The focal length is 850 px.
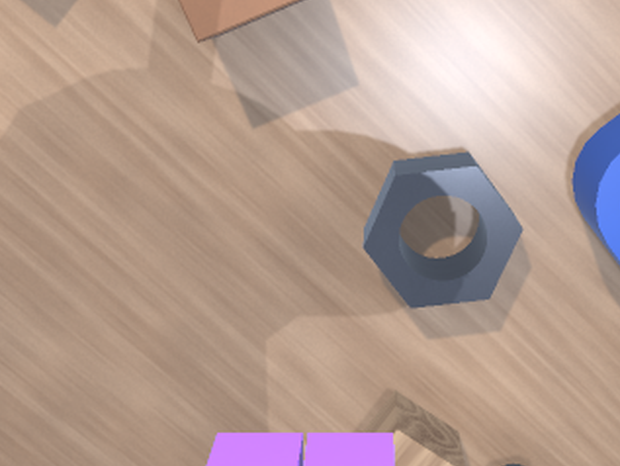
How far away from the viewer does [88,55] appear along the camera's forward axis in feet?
0.808

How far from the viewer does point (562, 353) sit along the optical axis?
26.1cm

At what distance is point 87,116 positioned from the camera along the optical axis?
0.825ft

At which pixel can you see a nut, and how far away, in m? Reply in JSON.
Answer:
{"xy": [460, 267], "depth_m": 0.242}

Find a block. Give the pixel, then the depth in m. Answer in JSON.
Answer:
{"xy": [419, 459], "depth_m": 0.247}

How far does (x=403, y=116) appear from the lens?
244mm

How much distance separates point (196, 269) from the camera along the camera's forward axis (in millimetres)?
262

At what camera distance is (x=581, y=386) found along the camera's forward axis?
0.865 feet

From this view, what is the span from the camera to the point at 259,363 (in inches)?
10.60

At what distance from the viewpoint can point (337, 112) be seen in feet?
0.805
